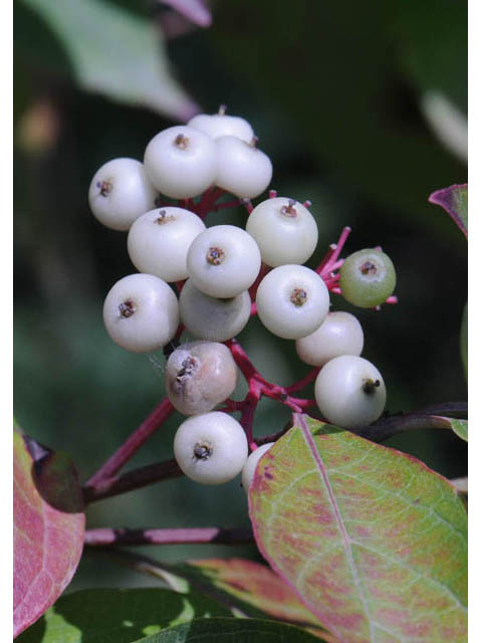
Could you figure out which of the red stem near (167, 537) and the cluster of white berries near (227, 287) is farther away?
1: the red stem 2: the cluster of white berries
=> 1
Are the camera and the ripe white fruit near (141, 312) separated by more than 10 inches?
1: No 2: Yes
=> 1
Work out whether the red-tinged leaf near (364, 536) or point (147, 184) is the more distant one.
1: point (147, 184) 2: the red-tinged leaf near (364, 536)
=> 1
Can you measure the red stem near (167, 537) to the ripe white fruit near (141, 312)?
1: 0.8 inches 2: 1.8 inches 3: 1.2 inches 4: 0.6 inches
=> 3
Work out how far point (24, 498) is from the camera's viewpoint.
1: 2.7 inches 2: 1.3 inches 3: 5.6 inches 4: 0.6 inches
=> 3
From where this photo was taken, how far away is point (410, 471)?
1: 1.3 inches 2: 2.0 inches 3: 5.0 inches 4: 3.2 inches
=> 3
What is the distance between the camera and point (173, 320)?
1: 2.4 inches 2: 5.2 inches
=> 2
